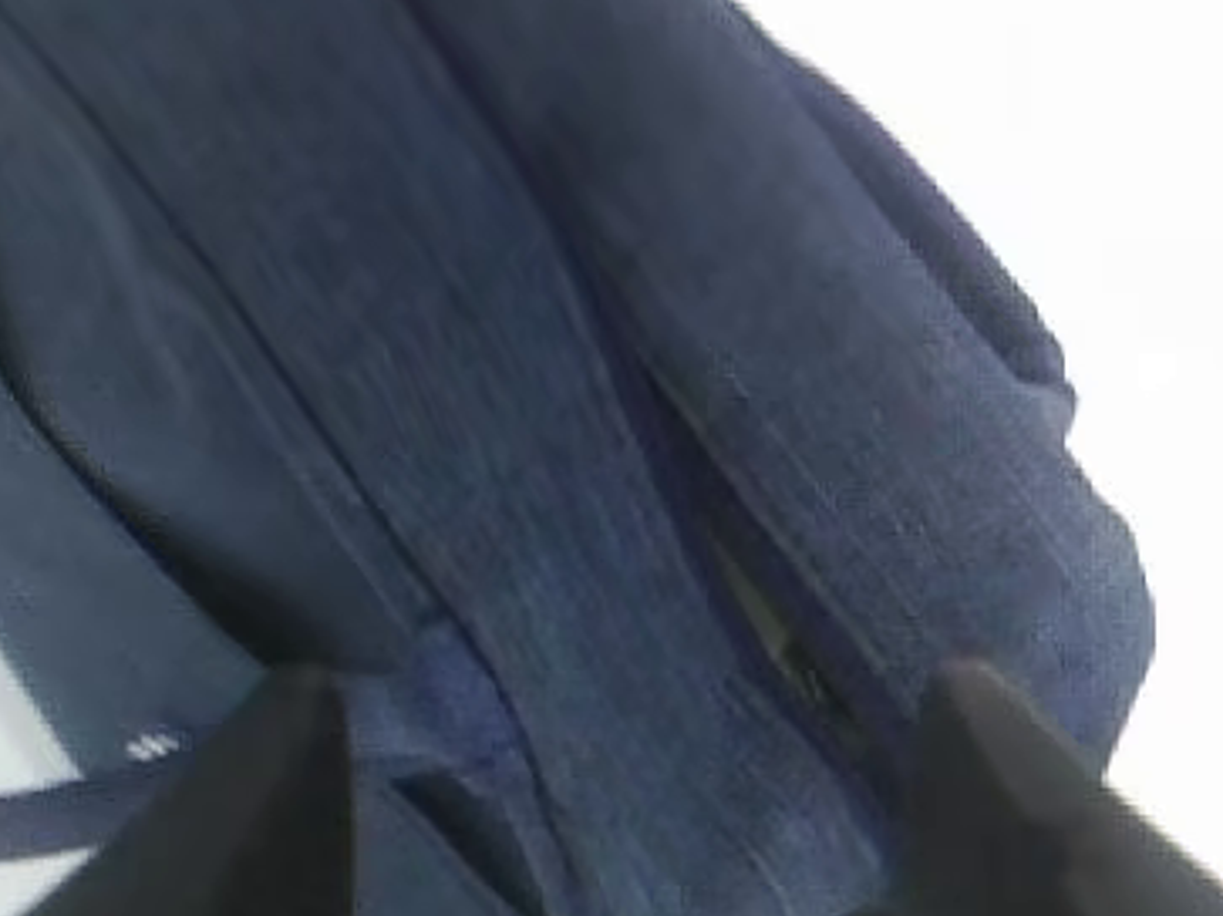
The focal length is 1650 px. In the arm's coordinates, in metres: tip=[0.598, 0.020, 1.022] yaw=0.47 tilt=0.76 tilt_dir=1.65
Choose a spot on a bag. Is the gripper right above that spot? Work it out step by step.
Bag: pixel (466, 267)
Spot straight below the gripper: (189, 859)
Offset right in the picture: about 0.005 m
Offset up in the picture: about 0.068 m
Picture right, in the arm's axes = (cos(yaw), sin(yaw)) = (cos(0.47), sin(0.47)) = (0.892, 0.453)
Picture up, in the arm's axes = (-sin(yaw), cos(yaw)) = (-0.453, 0.892)
Move = offset right * picture right + offset up * picture up = 0.005 * (0.892, 0.453) + 0.068 * (-0.453, 0.892) = (-0.026, 0.063) m
New position = tip + move = (0.598, 0.020) + (-0.026, 0.063) = (0.572, 0.083) m
Length of the move = sqrt((-0.026)^2 + 0.063^2) = 0.068 m
Lined up (within 0.02 m)? 0.068 >= 0.02, so no
